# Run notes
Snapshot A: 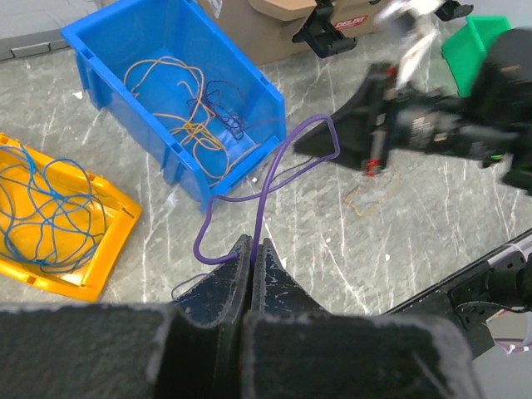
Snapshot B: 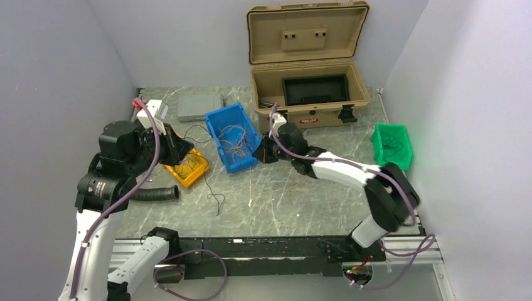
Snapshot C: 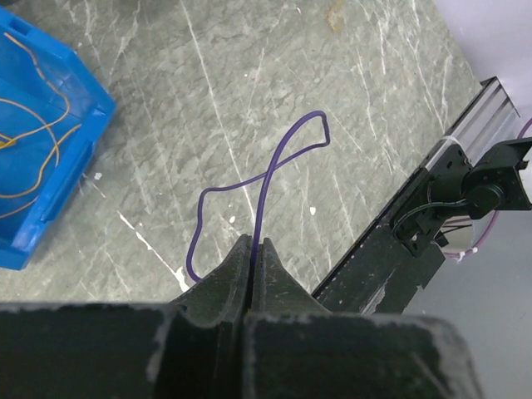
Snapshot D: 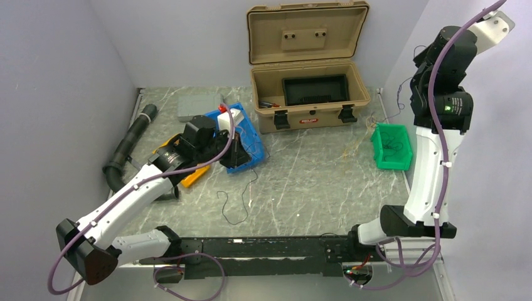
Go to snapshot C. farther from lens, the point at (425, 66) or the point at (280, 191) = the point at (425, 66)
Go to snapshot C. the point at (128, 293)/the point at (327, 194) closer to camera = the point at (128, 293)
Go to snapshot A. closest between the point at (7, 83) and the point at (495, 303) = the point at (7, 83)
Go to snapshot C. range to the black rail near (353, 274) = 18.3 inches
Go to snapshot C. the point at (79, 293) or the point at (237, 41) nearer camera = the point at (79, 293)
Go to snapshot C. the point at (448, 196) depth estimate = 19.2 inches
